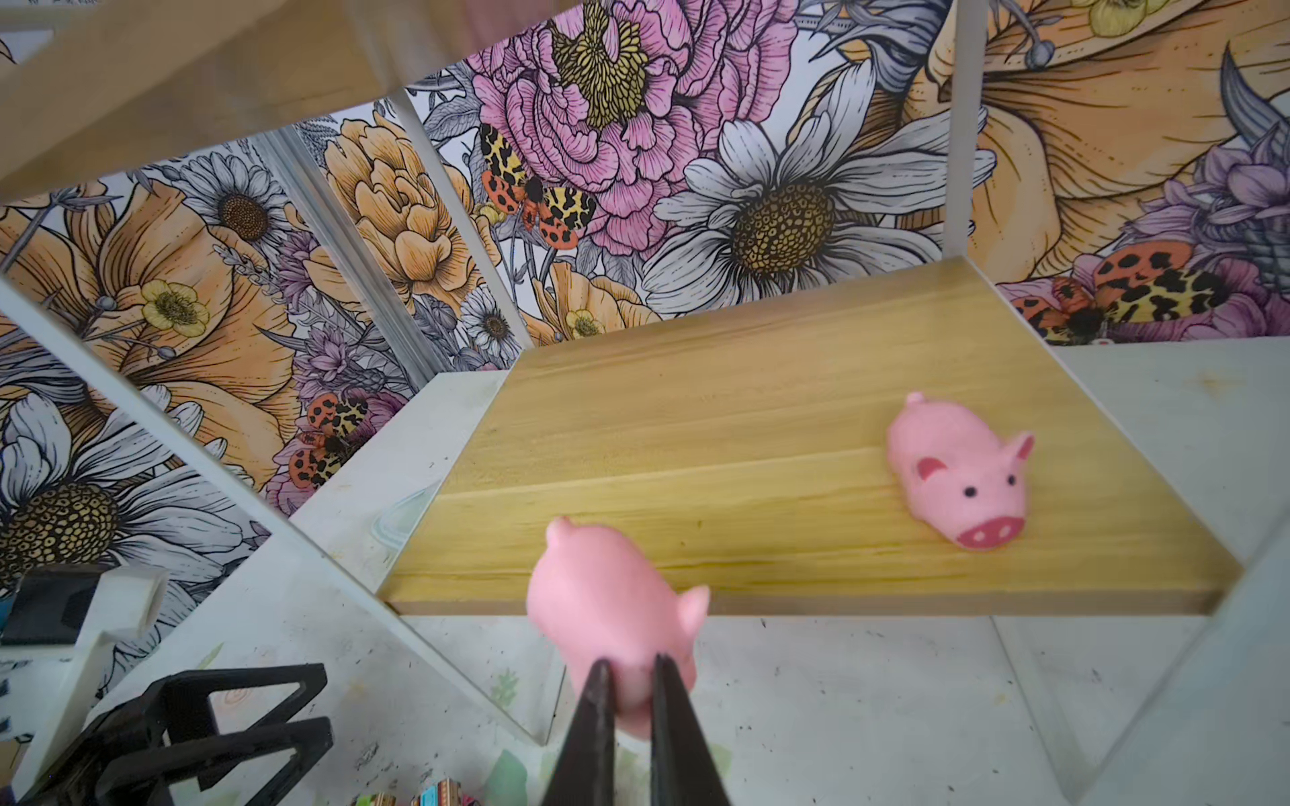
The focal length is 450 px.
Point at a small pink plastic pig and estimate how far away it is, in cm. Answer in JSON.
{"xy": [961, 474], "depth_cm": 13.0}
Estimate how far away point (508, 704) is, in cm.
32.4
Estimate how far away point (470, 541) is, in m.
0.212
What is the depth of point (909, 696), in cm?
25.4
